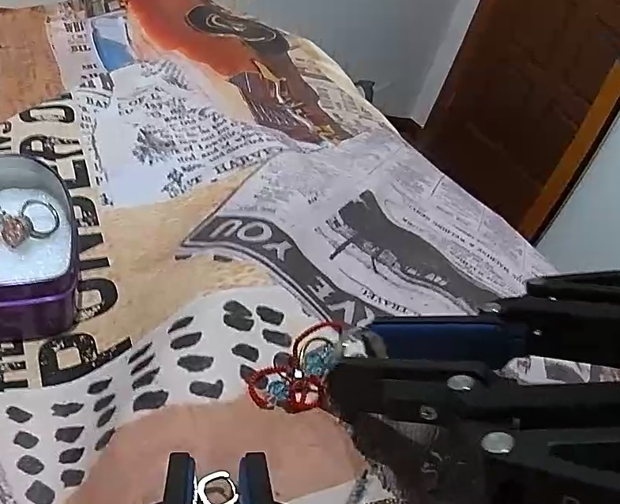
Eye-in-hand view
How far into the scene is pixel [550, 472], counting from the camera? approx. 0.082 m
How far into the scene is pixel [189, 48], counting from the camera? approx. 0.615 m
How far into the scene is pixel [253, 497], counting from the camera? approx. 0.094 m
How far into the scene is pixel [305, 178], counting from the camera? approx. 0.283 m
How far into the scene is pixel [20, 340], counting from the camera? approx. 0.178 m
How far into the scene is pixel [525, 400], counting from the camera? approx. 0.107 m
